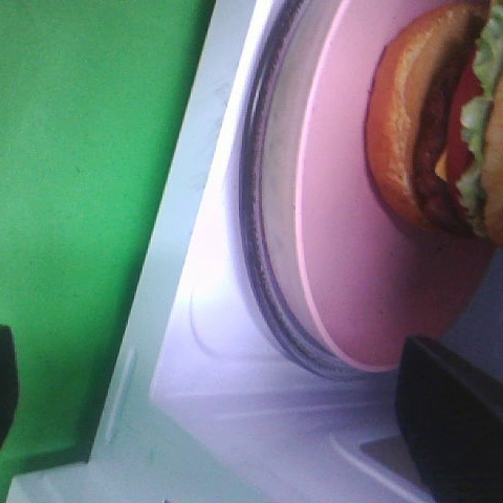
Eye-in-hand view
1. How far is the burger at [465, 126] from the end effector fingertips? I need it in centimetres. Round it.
roughly 14 cm
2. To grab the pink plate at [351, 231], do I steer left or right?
right
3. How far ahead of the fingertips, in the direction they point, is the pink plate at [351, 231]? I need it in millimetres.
roughly 132 mm
